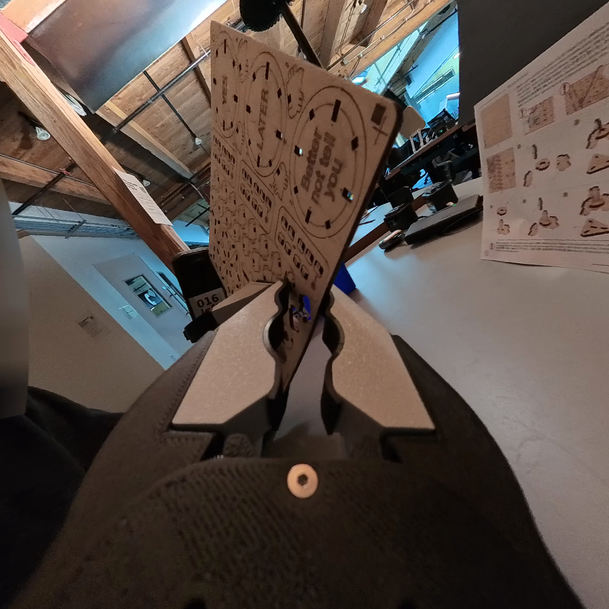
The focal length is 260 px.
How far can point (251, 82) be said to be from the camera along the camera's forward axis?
0.445 feet

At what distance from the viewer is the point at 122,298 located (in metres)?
4.115

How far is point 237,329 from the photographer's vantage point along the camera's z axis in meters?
0.095

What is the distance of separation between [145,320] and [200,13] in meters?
3.906

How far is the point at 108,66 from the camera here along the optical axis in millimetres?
1807

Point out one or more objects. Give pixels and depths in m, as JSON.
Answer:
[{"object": "printed instruction page", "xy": [543, 184], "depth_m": 0.226}, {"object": "white table", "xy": [461, 346], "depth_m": 0.224}, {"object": "sheet", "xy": [297, 164], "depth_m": 0.119}]

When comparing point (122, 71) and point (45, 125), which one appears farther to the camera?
point (122, 71)

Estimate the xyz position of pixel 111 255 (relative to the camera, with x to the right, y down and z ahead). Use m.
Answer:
(-3.393, -0.869, 4.500)

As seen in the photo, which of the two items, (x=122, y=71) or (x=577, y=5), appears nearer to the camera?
(x=577, y=5)

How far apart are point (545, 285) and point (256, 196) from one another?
252mm

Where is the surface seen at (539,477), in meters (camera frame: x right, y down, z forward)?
(0.114, 0.084, 0.124)

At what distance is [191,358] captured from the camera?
0.270 feet

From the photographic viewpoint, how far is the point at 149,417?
6.5 centimetres

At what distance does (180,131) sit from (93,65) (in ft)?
9.927

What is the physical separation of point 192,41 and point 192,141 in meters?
2.240

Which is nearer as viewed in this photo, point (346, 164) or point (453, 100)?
point (346, 164)

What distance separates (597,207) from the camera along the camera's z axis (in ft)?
0.624

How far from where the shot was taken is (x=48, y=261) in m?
3.424
